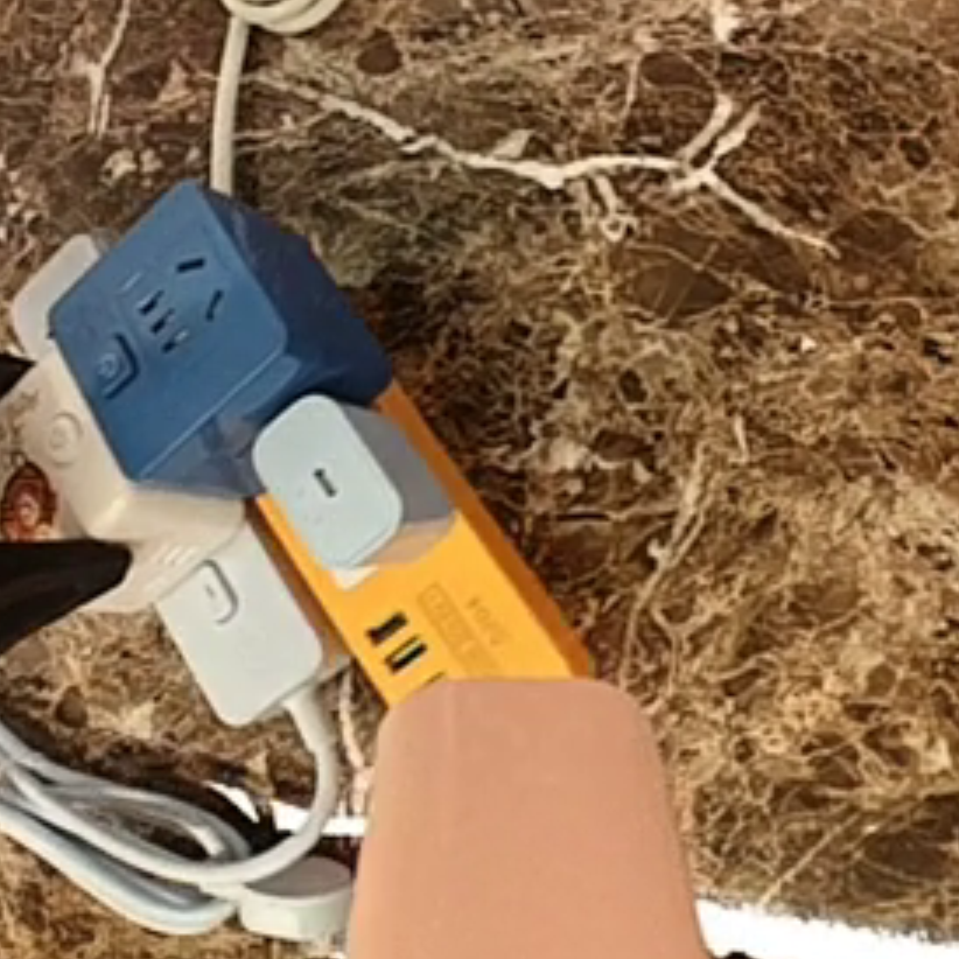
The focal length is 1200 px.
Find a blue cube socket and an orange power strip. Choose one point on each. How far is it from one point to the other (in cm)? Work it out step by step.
Blue cube socket: pixel (204, 323), depth ≈ 29.1 cm
Orange power strip: pixel (463, 610), depth ≈ 31.0 cm
Gap in the image plane ≈ 9.7 cm
Depth gap = 31.0 − 29.1 = 1.9 cm
Distance = √(gap in the image plane² + depth gap²) = √(9.7² + 1.9²) = 9.9 cm
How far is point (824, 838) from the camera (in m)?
0.32
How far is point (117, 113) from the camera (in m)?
0.42
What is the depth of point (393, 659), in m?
0.32
